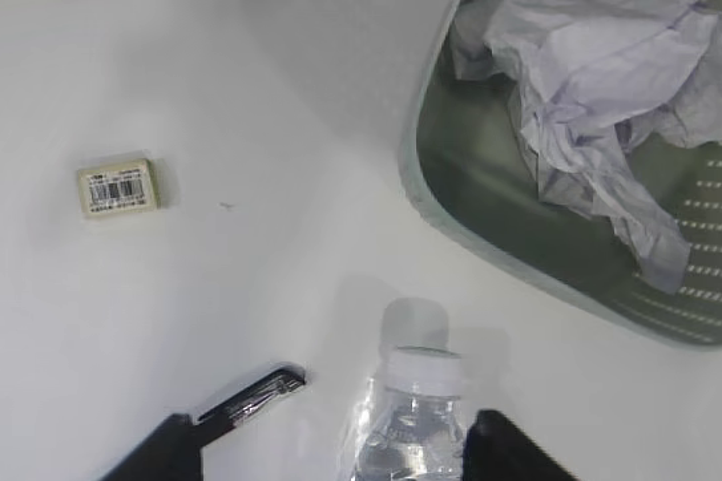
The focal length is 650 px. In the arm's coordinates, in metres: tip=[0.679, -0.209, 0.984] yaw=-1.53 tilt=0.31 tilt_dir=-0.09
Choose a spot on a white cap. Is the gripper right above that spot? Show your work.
White cap: pixel (418, 371)
Spot straight below the gripper: (306, 299)
Gap right in the image: about 0.046 m
Gap up in the image: about -0.025 m
Image right, in the arm's axes = (cos(yaw), sin(yaw)) = (cos(-1.53), sin(-1.53)) = (0.041, -0.999)
Image up, in the arm's axes = (-sin(yaw), cos(yaw)) = (0.999, 0.041)
Move = gap right * image right + gap up * image up = 0.046 * (0.041, -0.999) + (-0.025) * (0.999, 0.041) = (-0.023, -0.047) m
Goal = tip + move = (0.679, -0.209) + (-0.023, -0.047) = (0.656, -0.256) m
Distance to move = sqrt((-0.023)^2 + (-0.047)^2) = 0.052 m
Lined up (within 0.02 m)? 0.052 >= 0.02, so no
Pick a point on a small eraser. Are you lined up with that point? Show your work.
Small eraser: pixel (113, 189)
Spot straight below the gripper: (306, 299)
Gap right in the image: about -0.085 m
Gap up in the image: about 0.051 m
Image right, in the arm's axes = (cos(yaw), sin(yaw)) = (cos(-1.53), sin(-1.53)) = (0.041, -0.999)
Image up, in the arm's axes = (-sin(yaw), cos(yaw)) = (0.999, 0.041)
Move = gap right * image right + gap up * image up = -0.085 * (0.041, -0.999) + 0.051 * (0.999, 0.041) = (0.047, 0.087) m
Goal = tip + move = (0.679, -0.209) + (0.047, 0.087) = (0.726, -0.122) m
Distance to move = sqrt(0.047^2 + 0.087^2) = 0.099 m
Lined up (within 0.02 m)? 0.099 >= 0.02, so no
